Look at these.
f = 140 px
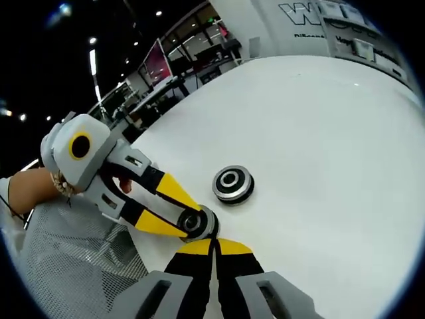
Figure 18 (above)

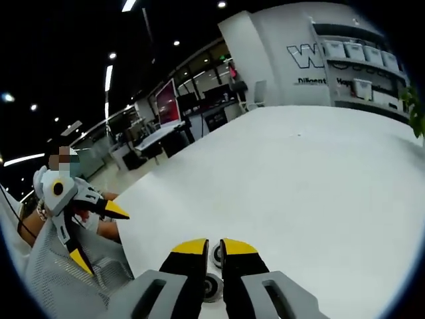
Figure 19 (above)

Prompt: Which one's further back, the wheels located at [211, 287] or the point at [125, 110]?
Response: point at [125, 110]

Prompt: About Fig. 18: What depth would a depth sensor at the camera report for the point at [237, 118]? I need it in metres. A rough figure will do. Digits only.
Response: 0.26

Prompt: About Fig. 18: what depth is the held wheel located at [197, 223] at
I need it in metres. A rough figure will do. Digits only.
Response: 0.13

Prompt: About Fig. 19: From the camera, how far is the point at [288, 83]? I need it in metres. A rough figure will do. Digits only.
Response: 1.74

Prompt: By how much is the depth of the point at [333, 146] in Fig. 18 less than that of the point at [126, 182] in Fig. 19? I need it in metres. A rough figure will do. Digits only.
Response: 2.56

